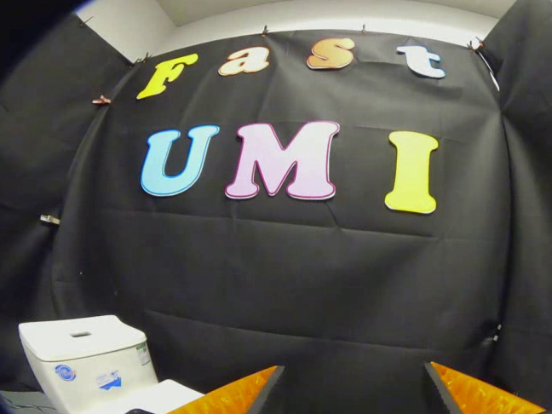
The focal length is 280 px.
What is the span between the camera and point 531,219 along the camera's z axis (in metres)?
0.571

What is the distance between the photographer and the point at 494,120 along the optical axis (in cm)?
79.9

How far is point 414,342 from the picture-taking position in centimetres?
62.6

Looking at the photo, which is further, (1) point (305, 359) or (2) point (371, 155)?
(2) point (371, 155)

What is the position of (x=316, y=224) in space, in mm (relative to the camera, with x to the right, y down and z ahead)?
(117, 58, 805)

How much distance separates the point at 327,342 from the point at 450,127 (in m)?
0.930

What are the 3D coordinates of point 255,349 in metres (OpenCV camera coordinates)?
(-0.088, 0.469, 0.726)

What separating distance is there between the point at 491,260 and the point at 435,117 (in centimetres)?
61.2

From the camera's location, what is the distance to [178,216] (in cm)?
92.7

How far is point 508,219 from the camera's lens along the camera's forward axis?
2.221ft

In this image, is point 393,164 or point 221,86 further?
point 221,86

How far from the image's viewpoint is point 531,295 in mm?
488

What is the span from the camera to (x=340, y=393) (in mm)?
628

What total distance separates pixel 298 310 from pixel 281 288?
0.286 feet

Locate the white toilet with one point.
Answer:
(89, 356)

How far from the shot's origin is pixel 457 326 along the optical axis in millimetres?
611

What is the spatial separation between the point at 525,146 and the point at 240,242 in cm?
101.8
